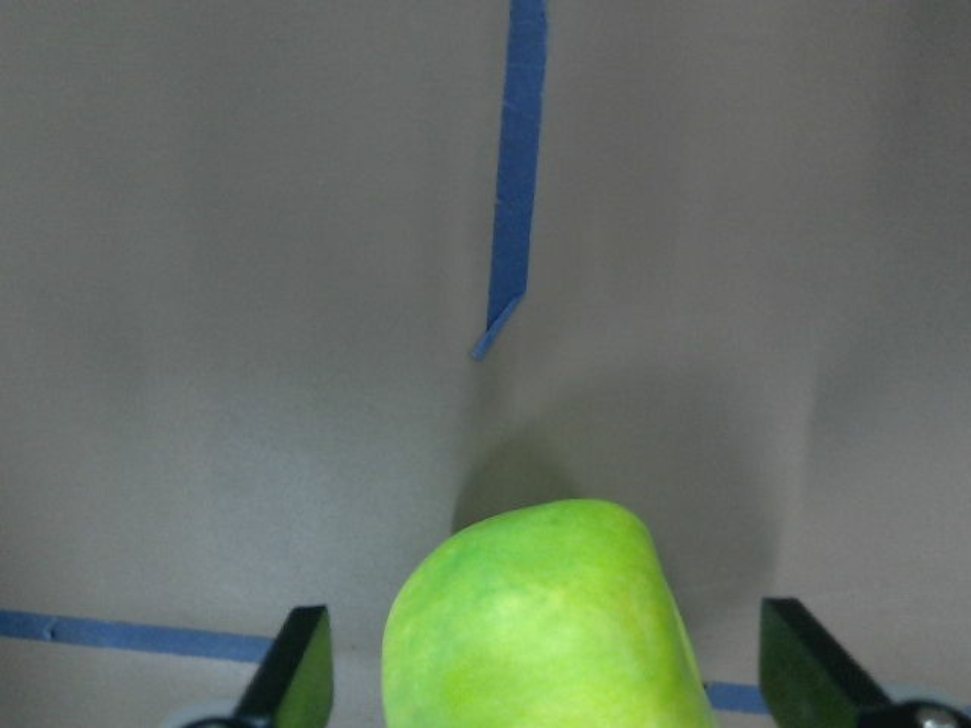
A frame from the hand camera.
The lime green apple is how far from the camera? Roughly 14.0 centimeters
